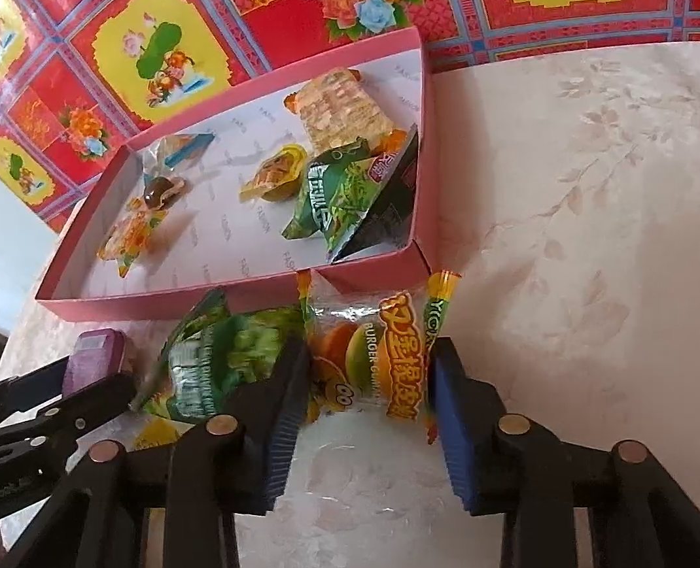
How much farther than pixel column 326, row 392 is pixel column 106, row 85 from the camera? In inches, please. Round it. Digits only.
6
How much farther than pixel column 479, row 419 is pixel column 443, row 134 from the camera? In inches, please. Round it. Digits only.
4
How much farther than pixel column 586, row 413 is pixel column 226, row 261 from the camera? In inches, please. Round it. Digits only.
4
How far from pixel column 326, row 392 is pixel column 586, row 413? In inches, please. Round it. Digits only.
3
Is pixel column 502, row 510 out past 1 inch from the camera? (yes/no)
yes
I want to know how far pixel column 226, row 261 is from pixel column 443, row 134. In inches, please. Round it. Digits only.
5
Any idea how far pixel column 479, row 419 is from pixel column 106, row 85? In inches, please. Round it. Digits only.
14
